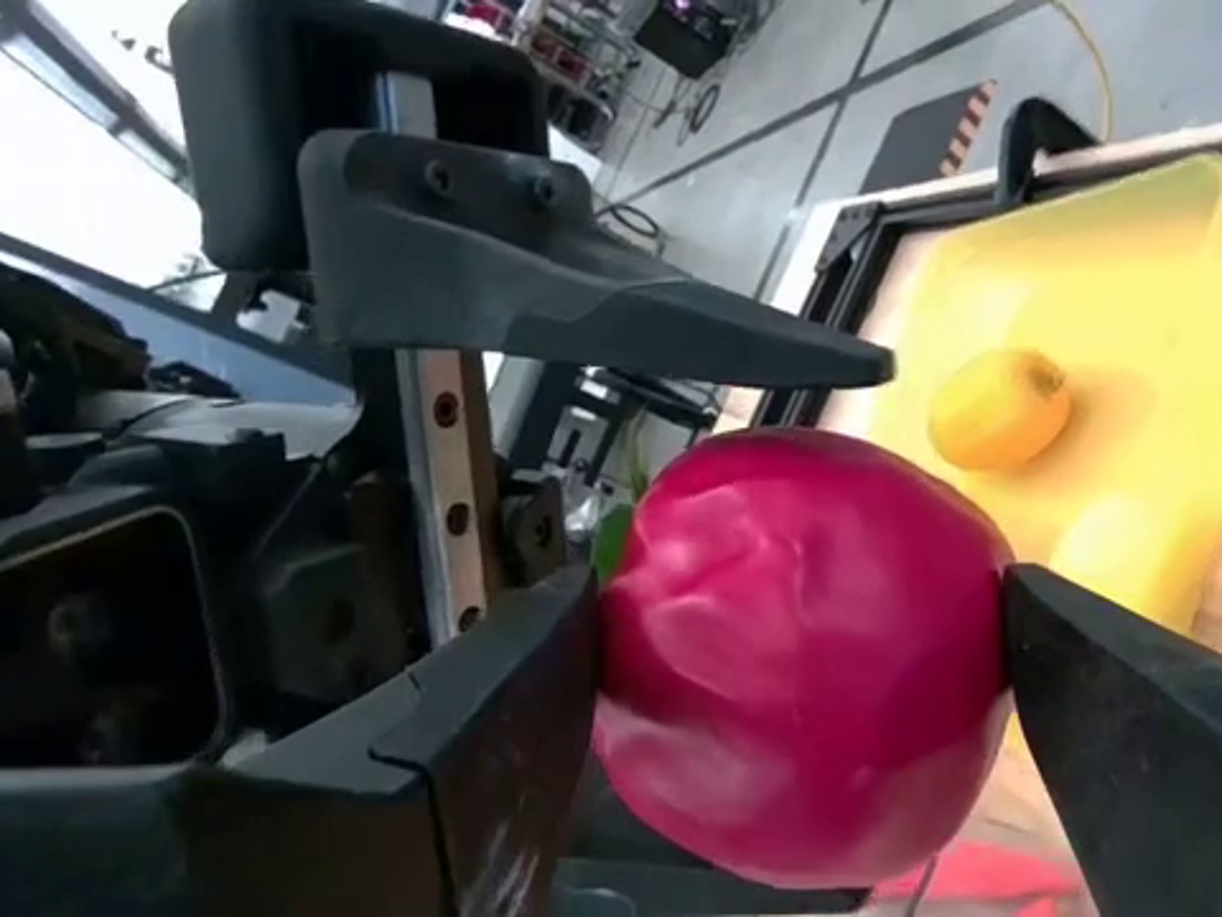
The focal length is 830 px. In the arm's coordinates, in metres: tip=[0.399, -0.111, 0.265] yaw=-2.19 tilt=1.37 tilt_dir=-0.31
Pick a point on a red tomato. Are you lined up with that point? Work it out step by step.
Red tomato: at (798, 653)
Where the gripper would land, going straight down: (803, 603)
Error right in the picture ≈ 0.005 m
Error up in the picture ≈ -0.012 m
Picture right, in the arm's axes = (cos(yaw), sin(yaw)) = (cos(-2.19), sin(-2.19)) = (-0.580, -0.814)
Picture up, in the arm's axes = (-sin(yaw), cos(yaw)) = (0.814, -0.580)
Move = error right * picture right + error up * picture up = 0.005 * (-0.580, -0.814) + (-0.012) * (0.814, -0.580) = (-0.013, 0.003) m
New position = tip + move = (0.399, -0.111) + (-0.013, 0.003) = (0.386, -0.108) m
Length of the move = sqrt((-0.013)^2 + 0.003^2) = 0.013 m
Lined up (within 0.02 m)? 0.013 < 0.02, so yes
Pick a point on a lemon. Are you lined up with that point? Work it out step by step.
Lemon: at (1001, 408)
Where the gripper would land, going straight down: (803, 603)
Error right in the picture ≈ -0.074 m, after correcting for the viewing angle (in raw pixels, the point is right of the landing spot)
Error up in the picture ≈ 0.265 m
Picture right, in the arm's axes = (cos(yaw), sin(yaw)) = (cos(-2.19), sin(-2.19)) = (-0.580, -0.814)
Picture up, in the arm's axes = (-sin(yaw), cos(yaw)) = (0.814, -0.580)
Move = error right * picture right + error up * picture up = -0.074 * (-0.580, -0.814) + 0.265 * (0.814, -0.580) = (0.259, -0.093) m
New position = tip + move = (0.399, -0.111) + (0.259, -0.093) = (0.658, -0.204) m
Length of the move = sqrt(0.259^2 + (-0.093)^2) = 0.275 m
Lined up (within 0.02 m)? 0.275 >= 0.02, so no
